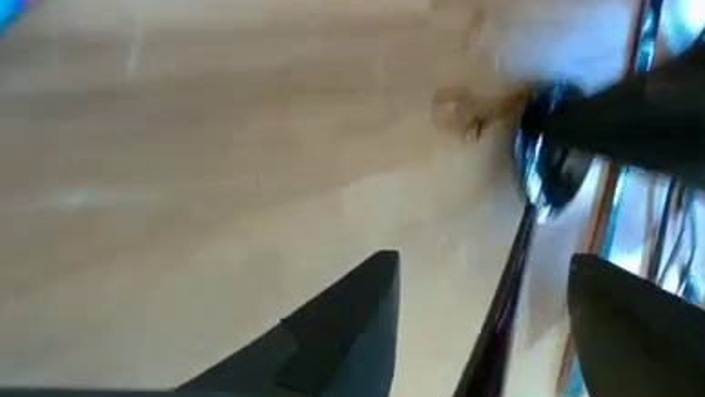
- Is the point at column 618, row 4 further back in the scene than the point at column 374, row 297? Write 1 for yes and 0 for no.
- 1
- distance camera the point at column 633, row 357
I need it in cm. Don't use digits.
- seven centimetres
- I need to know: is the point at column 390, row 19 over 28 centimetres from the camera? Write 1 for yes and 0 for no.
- 0
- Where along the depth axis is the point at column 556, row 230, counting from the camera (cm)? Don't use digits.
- twenty-two centimetres
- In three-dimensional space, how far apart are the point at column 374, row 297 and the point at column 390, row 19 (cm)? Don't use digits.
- eight centimetres
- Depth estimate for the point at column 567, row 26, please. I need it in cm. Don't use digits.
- twenty centimetres
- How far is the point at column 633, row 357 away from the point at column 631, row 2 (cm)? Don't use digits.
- twenty-two centimetres
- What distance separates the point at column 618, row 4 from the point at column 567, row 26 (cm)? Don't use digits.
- five centimetres
